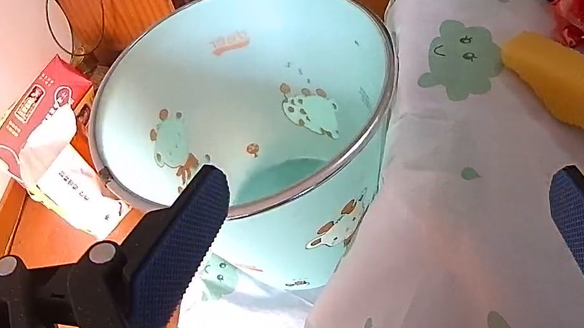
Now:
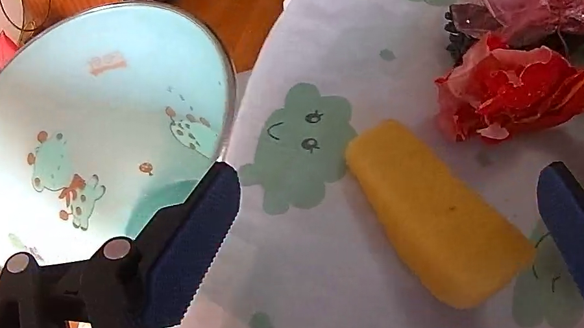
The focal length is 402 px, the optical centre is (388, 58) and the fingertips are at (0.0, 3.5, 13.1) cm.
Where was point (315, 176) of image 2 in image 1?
[480, 74]
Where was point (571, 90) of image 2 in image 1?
out of view
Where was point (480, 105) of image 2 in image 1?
[583, 15]
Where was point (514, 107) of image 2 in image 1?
out of view
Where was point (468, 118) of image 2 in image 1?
[575, 28]
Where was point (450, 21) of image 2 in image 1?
out of view
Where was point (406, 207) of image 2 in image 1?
[560, 67]
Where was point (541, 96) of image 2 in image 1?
out of view
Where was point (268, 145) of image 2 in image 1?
[438, 60]
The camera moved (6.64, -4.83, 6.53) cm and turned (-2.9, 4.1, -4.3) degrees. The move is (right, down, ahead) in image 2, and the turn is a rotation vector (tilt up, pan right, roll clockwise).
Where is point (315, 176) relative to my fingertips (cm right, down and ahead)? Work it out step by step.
In image 1: (480, 74)
Lens distortion: small
With the camera's turn undone = (480, 74) rotated by (2.9, -4.1, 4.3) degrees = (449, 59)
Disparity in x = 449 - 315 = 134 px
Pixels from centre = 449 - 388 = 61 px
Depth = (focal length * move right - pixels from centre * move ahead) / disparity = (402 * 6.64 - 61 * 6.53) / 134 = (2669.28 - 398.33) / 134 = 2270.95 / 134 = 16.9 cm
Right of the camera ≈ -3.2 cm
Down from the camera ≈ 5.2 cm
Offset = (right, down, depth) - fingertips = (-3.2, 5.2, 16.9) - (0.0, 3.5, 13.1) = (-3.2, 1.7, 3.8) cm
Between the fingers? no
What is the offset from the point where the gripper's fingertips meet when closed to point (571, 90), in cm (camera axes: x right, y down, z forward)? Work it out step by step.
In image 1: out of view, so can't triangulate
Depth ≈ 17.1 cm
Right of the camera ≈ 8.4 cm
Down from the camera ≈ 1.5 cm
Offset = (right, down, depth) - fingertips = (8.4, 1.5, 17.1) - (0.0, 3.5, 13.1) = (8.4, -2.0, 4.0) cm
Between the fingers? no
